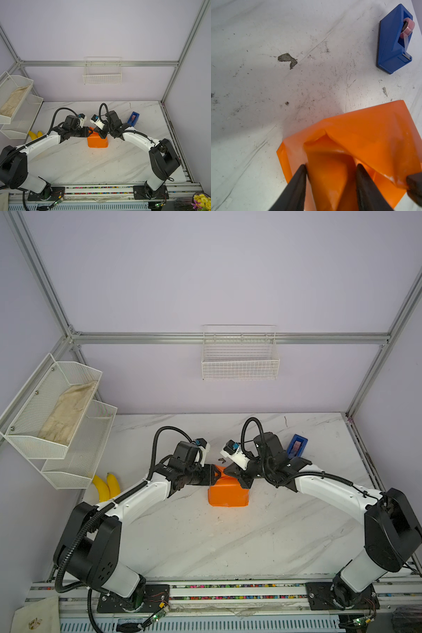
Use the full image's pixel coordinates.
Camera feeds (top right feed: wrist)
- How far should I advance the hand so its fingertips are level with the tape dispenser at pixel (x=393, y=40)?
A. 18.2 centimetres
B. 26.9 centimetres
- B.
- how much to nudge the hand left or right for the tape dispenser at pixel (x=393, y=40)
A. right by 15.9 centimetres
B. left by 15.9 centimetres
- A.
